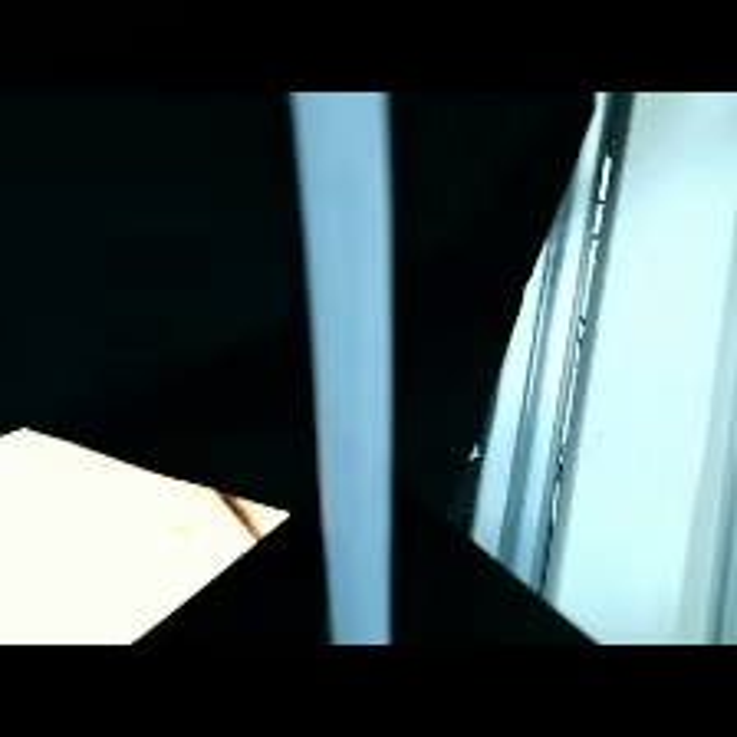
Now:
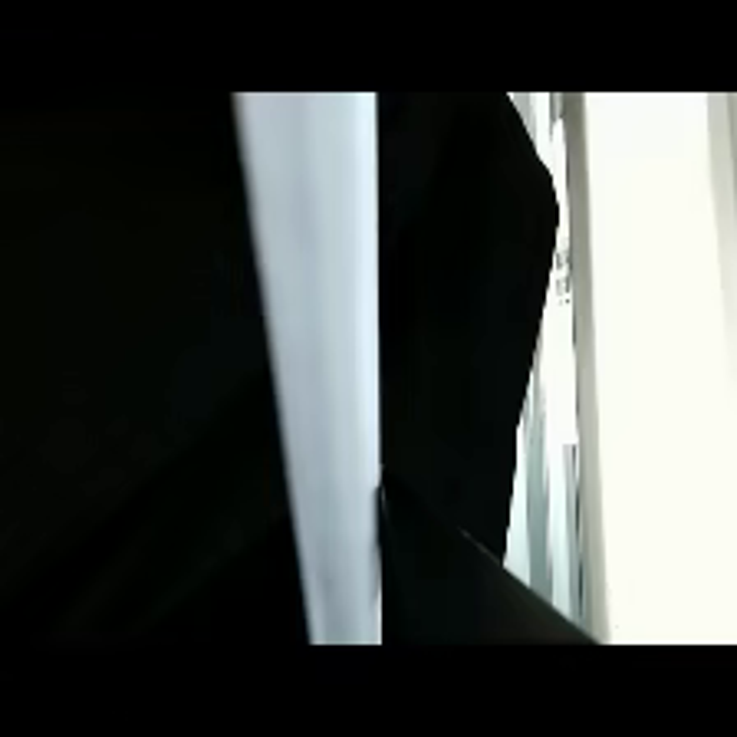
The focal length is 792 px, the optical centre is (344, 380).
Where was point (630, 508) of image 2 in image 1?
[613, 370]
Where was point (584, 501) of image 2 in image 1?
[574, 357]
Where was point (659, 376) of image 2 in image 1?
[661, 266]
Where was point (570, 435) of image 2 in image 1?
[572, 302]
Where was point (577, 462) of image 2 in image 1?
[574, 324]
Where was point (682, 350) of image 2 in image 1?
[686, 247]
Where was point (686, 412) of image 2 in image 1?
[679, 300]
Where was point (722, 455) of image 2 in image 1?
[706, 342]
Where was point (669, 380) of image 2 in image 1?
[669, 270]
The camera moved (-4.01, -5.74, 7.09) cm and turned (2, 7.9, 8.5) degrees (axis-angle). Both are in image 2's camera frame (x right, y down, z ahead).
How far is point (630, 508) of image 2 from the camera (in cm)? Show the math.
Same point in image 1: (613, 370)
Lens distortion: small
Without the rotation = (613, 370) rotated by (-2, -7.9, -8.5) degrees = (494, 367)
Shift in y = 367 − 508 = -141 px
Pixels from centre = 367 − 380 = -13 px
Depth = (focal length × move down − pixels from centre × move ahead) / shift = (792 × (-5.74) − (-13) × 7.09) / (-141) = (-4546.08 − (-92.17)) / (-141) = -4453.91 / (-141) = 31.6 cm
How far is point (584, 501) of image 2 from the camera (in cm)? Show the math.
Same point in image 1: (574, 357)
Lens distortion: small
Without the rotation = (574, 357) rotated by (-2, -7.9, -8.5) degrees = (456, 360)
Shift in y = 360 − 501 = -141 px
Pixels from centre = 360 − 380 = -20 px
Depth = (focal length × move down − pixels from centre × move ahead) / shift = (792 × (-5.74) − (-20) × 7.09) / (-141) = (-4546.08 − (-141.8)) / (-141) = -4404.28 / (-141) = 31.2 cm
